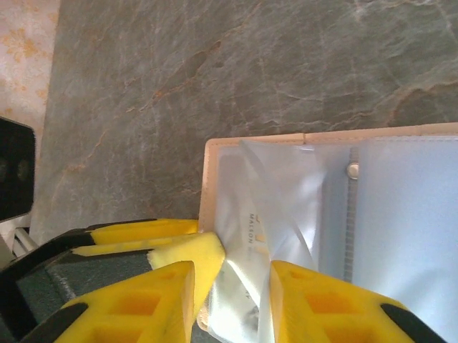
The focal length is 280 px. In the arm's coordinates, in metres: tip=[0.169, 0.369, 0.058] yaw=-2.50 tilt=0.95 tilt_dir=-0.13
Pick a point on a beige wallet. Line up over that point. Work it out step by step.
Beige wallet: pixel (347, 137)
Going straight down, the gripper lands at: (284, 262)
Offset right in the picture: about 0.027 m
Offset up in the picture: about 0.049 m
Picture right, in the arm's axes = (cos(yaw), sin(yaw)) = (cos(-2.50), sin(-2.50)) = (-0.801, -0.598)
Picture up, in the arm's axes = (-sin(yaw), cos(yaw)) = (0.598, -0.801)
Move = offset right * picture right + offset up * picture up = 0.027 * (-0.801, -0.598) + 0.049 * (0.598, -0.801) = (0.008, -0.055) m
Goal = tip + move = (0.169, 0.369) + (0.008, -0.055) = (0.177, 0.314) m
Distance to move = sqrt(0.008^2 + (-0.055)^2) = 0.056 m
Lined up before the move (within 0.02 m)? 0.056 >= 0.02, so no
